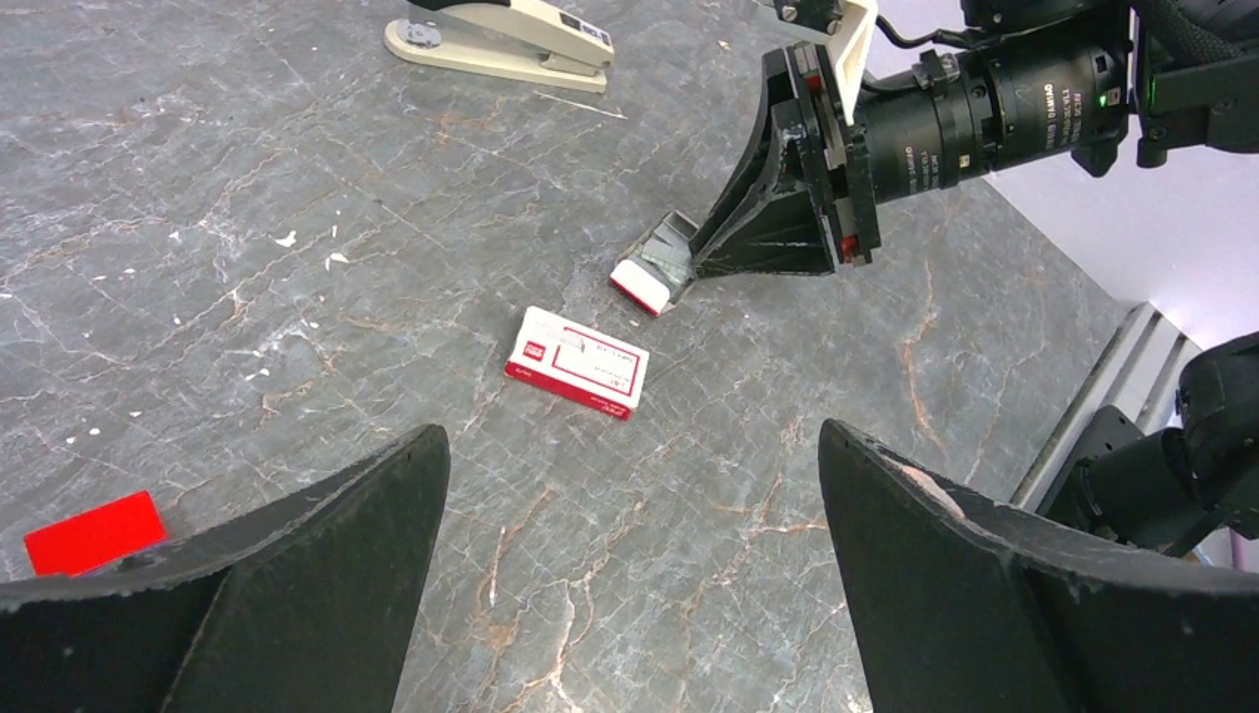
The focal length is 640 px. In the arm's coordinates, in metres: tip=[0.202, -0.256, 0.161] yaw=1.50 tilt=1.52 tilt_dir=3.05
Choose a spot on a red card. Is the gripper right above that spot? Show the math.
Red card: at (119, 528)
Where the gripper would land: (507, 609)
Gap right in the image ≈ -0.132 m
Gap up in the image ≈ 0.005 m
Image right, in the arm's axes = (cos(yaw), sin(yaw)) = (cos(1.50), sin(1.50)) = (0.071, 0.997)
Image up, in the arm's axes = (-sin(yaw), cos(yaw)) = (-0.997, 0.071)
Move = gap right · image right + gap up · image up = -0.132 · (0.071, 0.997) + 0.005 · (-0.997, 0.071) = (-0.014, -0.131) m
Goal = tip + move = (0.202, -0.256) + (-0.014, -0.131) = (0.188, -0.387) m
Length of the move = √((-0.014)² + (-0.131)²) = 0.132 m
Lined up (within 0.02 m)? 0.132 ≥ 0.02, so no
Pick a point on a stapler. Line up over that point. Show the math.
Stapler: at (548, 51)
Where the gripper would land: (507, 609)
Gap right in the image ≈ -0.020 m (measured parallel to the ground, though from here the point appears right of the landing spot)
Gap up in the image ≈ 0.363 m
Image right, in the arm's axes = (cos(yaw), sin(yaw)) = (cos(1.50), sin(1.50)) = (0.071, 0.997)
Image up, in the arm's axes = (-sin(yaw), cos(yaw)) = (-0.997, 0.071)
Move = gap right · image right + gap up · image up = -0.020 · (0.071, 0.997) + 0.363 · (-0.997, 0.071) = (-0.363, 0.006) m
Goal = tip + move = (0.202, -0.256) + (-0.363, 0.006) = (-0.161, -0.250) m
Length of the move = √((-0.363)² + 0.006²) = 0.363 m
Lined up to begin with (within 0.02 m)? 0.363 ≥ 0.02, so no
